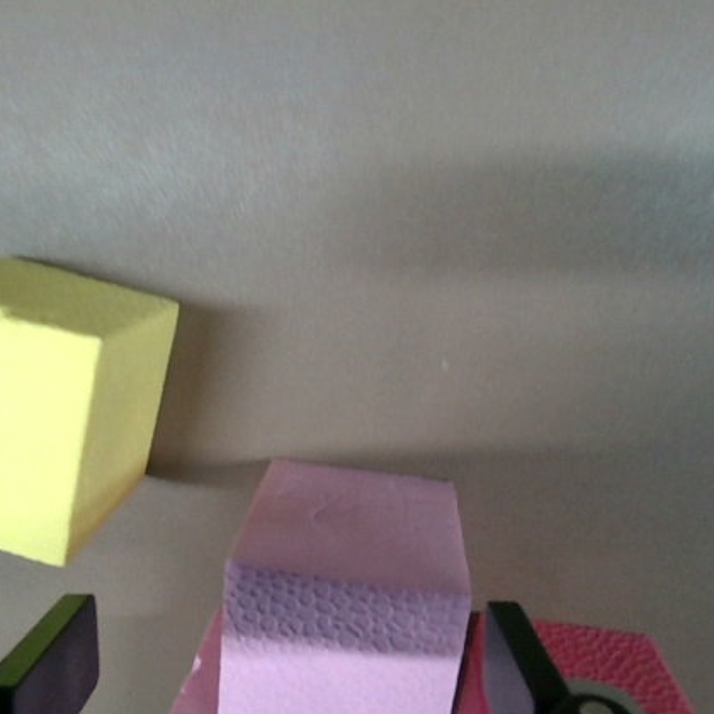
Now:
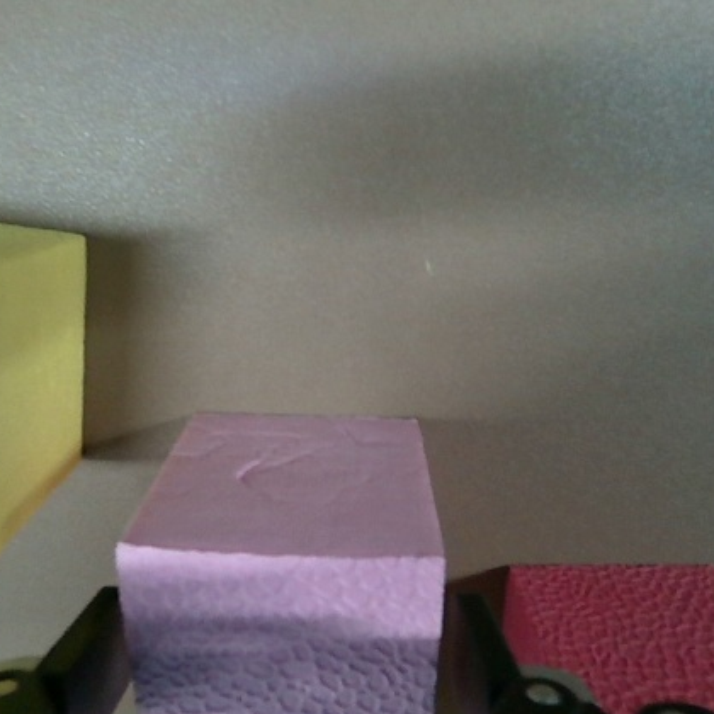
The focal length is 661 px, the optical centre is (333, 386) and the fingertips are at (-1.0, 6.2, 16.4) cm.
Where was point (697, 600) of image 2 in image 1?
[628, 663]
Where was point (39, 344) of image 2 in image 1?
[137, 387]
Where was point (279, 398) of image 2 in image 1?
[314, 449]
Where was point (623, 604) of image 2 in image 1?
[566, 657]
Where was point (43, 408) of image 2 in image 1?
[130, 436]
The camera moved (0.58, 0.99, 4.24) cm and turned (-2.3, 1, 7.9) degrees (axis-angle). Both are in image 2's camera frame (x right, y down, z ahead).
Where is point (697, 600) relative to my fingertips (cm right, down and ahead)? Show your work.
Same point in image 1: (628, 663)
Lens distortion: small
With the camera's turn undone = (628, 663) rotated by (2.3, -1, -7.9) degrees = (643, 589)
Shift in x = 643 - 697 = -54 px
Pixels from centre = 643 - 333 = 310 px
Depth = (focal length × move right - pixels from centre × move ahead) / shift = (661 × 0.58 - 310 × 4.24) / (-54) = (383.38 - 1314.4) / (-54) = -931.02 / (-54) = 17.2 cm
Right of the camera = (x - centre x) × depth / focal length = (697 - 333) × 17.2 / 661 = 9.5 cm
Down from the camera = (y - centre y) × depth / focal length = (600 - 386) × 17.2 / 661 = 5.6 cm
Offset = (right, down, depth) - fingertips = (9.5, 5.6, 17.2) - (-1.0, 6.2, 16.4) = (10.5, -0.6, 0.8) cm
Between the fingers? no
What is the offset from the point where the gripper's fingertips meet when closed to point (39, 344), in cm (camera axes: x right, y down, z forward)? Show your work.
Same point in image 1: (137, 387)
Lens distortion: small
With the camera's turn undone = (137, 387) rotated by (2.3, -1, -7.9) degrees = (125, 388)
Shift in x = 125 - 39 = 86 px
Pixels from centre = 125 - 333 = -208 px
Depth = (focal length × move right - pixels from centre × move ahead) / shift = (661 × 0.58 - (-208) × 4.24) / 86 = (383.38 - (-881.92)) / 86 = 1265.3 / 86 = 14.7 cm
Right of the camera = (x - centre x) × depth / focal length = (39 - 333) × 14.7 / 661 = -6.5 cm
Down from the camera = (y - centre y) × depth / focal length = (344 - 386) × 14.7 / 661 = -0.9 cm
Offset = (right, down, depth) - fingertips = (-6.5, -0.9, 14.7) - (-1.0, 6.2, 16.4) = (-5.5, -7.1, -1.7) cm
Between the fingers? no
